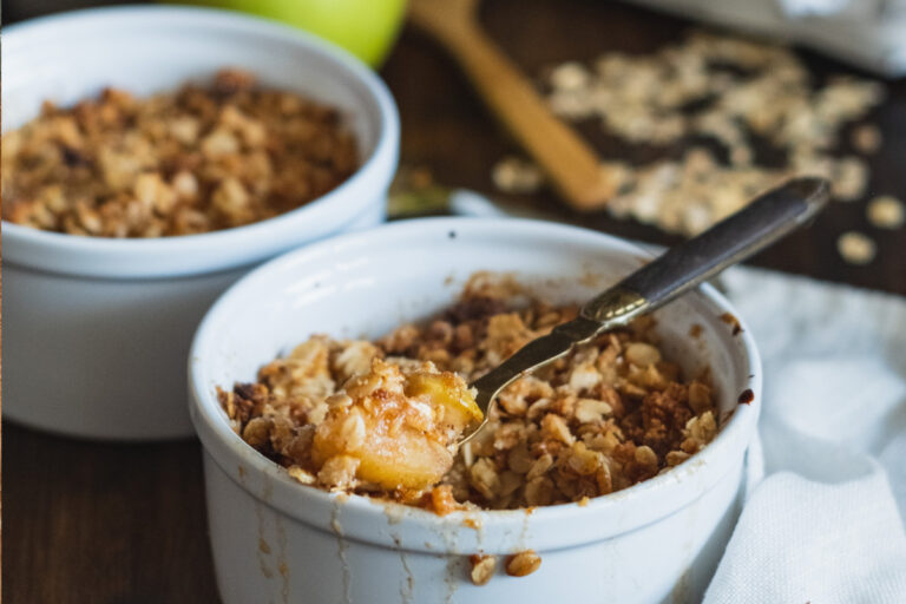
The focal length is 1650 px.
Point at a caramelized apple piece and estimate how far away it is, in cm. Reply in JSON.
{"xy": [398, 425], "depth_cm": 24.7}
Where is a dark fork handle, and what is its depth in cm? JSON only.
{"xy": [711, 251], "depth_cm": 28.6}
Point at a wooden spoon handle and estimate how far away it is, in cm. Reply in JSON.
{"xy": [526, 116], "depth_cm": 42.0}
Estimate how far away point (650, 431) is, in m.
0.270
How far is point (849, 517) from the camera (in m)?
0.276
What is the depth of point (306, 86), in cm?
37.3
